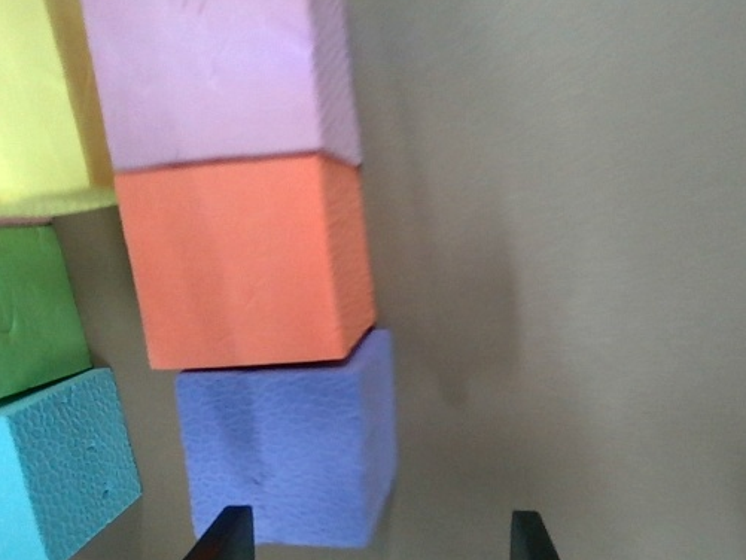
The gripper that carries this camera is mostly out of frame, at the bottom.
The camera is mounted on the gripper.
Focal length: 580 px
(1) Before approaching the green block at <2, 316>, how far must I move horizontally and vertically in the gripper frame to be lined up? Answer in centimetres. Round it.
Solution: Aligning the claw with the green block at <2, 316> in the gripper frame takes 14 cm left and 6 cm up.
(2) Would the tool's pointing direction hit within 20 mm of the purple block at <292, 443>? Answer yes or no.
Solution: No.
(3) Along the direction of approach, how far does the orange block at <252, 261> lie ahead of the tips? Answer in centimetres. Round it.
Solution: Estimated 1 cm.
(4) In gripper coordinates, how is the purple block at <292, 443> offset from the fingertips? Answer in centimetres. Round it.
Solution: It's 3 cm left, 3 cm up and 1 cm forward.
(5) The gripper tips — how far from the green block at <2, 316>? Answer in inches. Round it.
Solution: approx 6 in
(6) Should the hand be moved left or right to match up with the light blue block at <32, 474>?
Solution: It's left for the light blue block at <32, 474>.
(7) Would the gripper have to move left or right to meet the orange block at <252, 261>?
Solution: Left, as far as I can tell.
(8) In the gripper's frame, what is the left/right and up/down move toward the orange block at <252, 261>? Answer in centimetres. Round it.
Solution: It's 4 cm left and 8 cm up.
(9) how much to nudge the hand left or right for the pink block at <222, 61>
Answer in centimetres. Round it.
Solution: 4 cm left.
